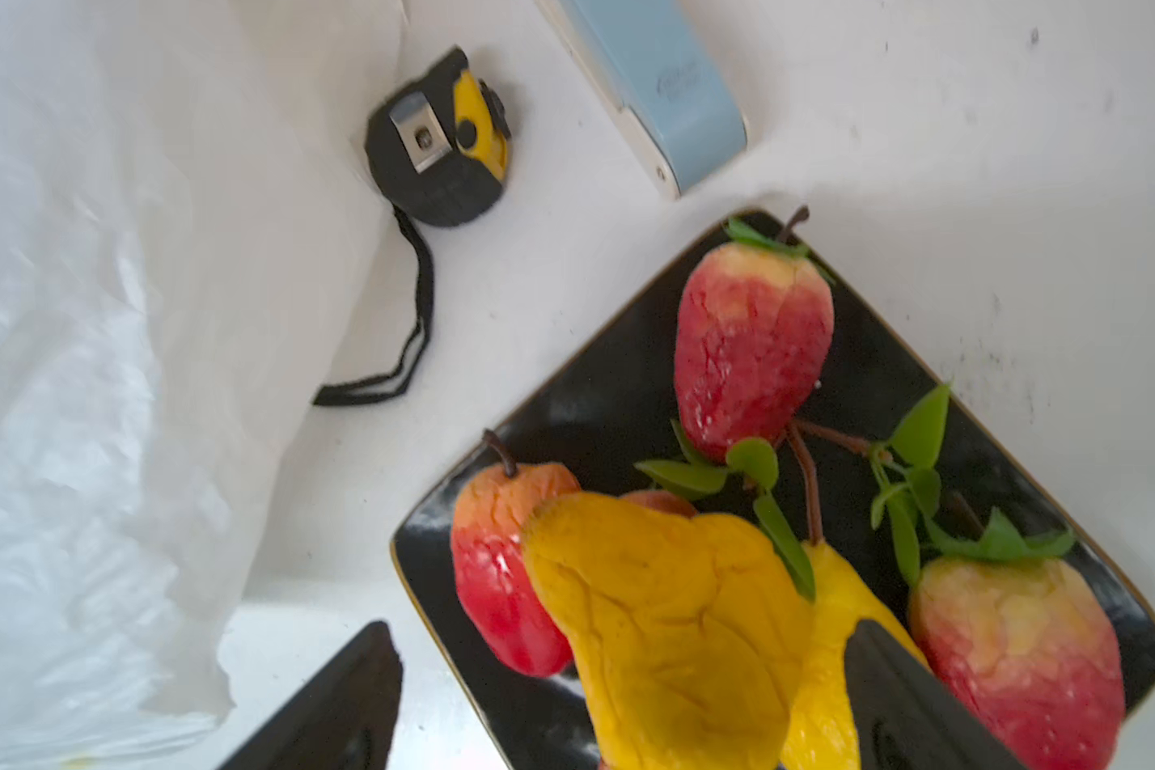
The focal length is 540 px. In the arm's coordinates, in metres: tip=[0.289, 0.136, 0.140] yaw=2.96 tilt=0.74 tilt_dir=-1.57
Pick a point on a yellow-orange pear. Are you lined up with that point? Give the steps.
Yellow-orange pear: at (666, 643)
Where the gripper would land if lowered straight down: (642, 605)
Gap right in the image ≈ 0.005 m
Gap up in the image ≈ -0.007 m
Image right, in the arm's axes = (cos(yaw), sin(yaw)) = (cos(2.96), sin(2.96)) = (-0.984, 0.181)
Image up, in the arm's axes = (-sin(yaw), cos(yaw)) = (-0.181, -0.984)
Move = gap right * image right + gap up * image up = 0.005 * (-0.984, 0.181) + (-0.007) * (-0.181, -0.984) = (-0.004, 0.008) m
New position = tip + move = (0.289, 0.136) + (-0.004, 0.008) = (0.285, 0.144) m
Distance to move = sqrt((-0.004)^2 + 0.008^2) = 0.009 m
Lined up (within 0.02 m)? 0.009 < 0.02, so yes
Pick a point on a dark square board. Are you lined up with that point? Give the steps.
Dark square board: at (584, 390)
Where the gripper would land if lowered straight down: (642, 605)
Gap right in the image ≈ -0.031 m
Gap up in the image ≈ 0.064 m
Image right, in the arm's axes = (cos(yaw), sin(yaw)) = (cos(2.96), sin(2.96)) = (-0.984, 0.181)
Image up, in the arm's axes = (-sin(yaw), cos(yaw)) = (-0.181, -0.984)
Move = gap right * image right + gap up * image up = -0.031 * (-0.984, 0.181) + 0.064 * (-0.181, -0.984) = (0.019, -0.069) m
New position = tip + move = (0.289, 0.136) + (0.019, -0.069) = (0.308, 0.067) m
Distance to move = sqrt(0.019^2 + (-0.069)^2) = 0.072 m
Lined up (within 0.02 m)? 0.072 >= 0.02, so no
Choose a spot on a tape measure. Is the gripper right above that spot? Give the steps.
Tape measure: at (440, 139)
Where the gripper would land if lowered straight down: (642, 605)
Gap right in the image ≈ -0.093 m
Gap up in the image ≈ 0.169 m
Image right, in the arm's axes = (cos(yaw), sin(yaw)) = (cos(2.96), sin(2.96)) = (-0.984, 0.181)
Image up, in the arm's axes = (-sin(yaw), cos(yaw)) = (-0.181, -0.984)
Move = gap right * image right + gap up * image up = -0.093 * (-0.984, 0.181) + 0.169 * (-0.181, -0.984) = (0.061, -0.183) m
New position = tip + move = (0.289, 0.136) + (0.061, -0.183) = (0.350, -0.047) m
Distance to move = sqrt(0.061^2 + (-0.183)^2) = 0.193 m
Lined up (within 0.02 m)? 0.193 >= 0.02, so no
